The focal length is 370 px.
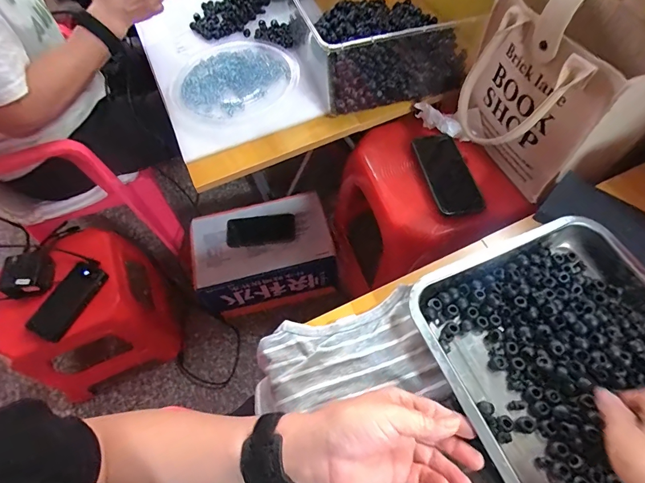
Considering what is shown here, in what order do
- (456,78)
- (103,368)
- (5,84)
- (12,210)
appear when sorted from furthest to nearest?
1. (103,368)
2. (12,210)
3. (456,78)
4. (5,84)

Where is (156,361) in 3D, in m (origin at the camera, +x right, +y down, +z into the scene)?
(-0.416, 0.303, 0.923)

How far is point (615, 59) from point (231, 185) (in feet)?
3.164

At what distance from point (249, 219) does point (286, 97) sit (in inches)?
13.59

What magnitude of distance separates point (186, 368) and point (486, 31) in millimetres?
963

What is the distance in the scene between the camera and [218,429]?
1.051 feet

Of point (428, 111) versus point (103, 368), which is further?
point (103, 368)

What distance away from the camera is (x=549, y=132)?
1.670ft

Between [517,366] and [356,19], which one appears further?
[356,19]

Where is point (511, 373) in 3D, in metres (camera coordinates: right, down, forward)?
(0.194, 0.136, 0.378)

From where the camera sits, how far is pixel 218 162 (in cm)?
62.2

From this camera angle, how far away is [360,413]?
0.293m

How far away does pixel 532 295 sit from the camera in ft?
1.314

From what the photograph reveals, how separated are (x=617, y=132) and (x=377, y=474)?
1.648ft

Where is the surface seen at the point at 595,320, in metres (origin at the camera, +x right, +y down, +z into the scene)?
(0.287, 0.084, 0.387)

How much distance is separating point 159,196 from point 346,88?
52.0cm

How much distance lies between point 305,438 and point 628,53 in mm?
596

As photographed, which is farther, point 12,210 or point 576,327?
point 12,210

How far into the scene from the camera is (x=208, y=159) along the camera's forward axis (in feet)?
2.040

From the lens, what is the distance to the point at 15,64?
0.529 m

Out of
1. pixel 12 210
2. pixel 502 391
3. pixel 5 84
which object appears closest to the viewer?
pixel 502 391

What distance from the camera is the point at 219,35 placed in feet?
2.554

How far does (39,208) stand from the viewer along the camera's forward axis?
0.747 meters
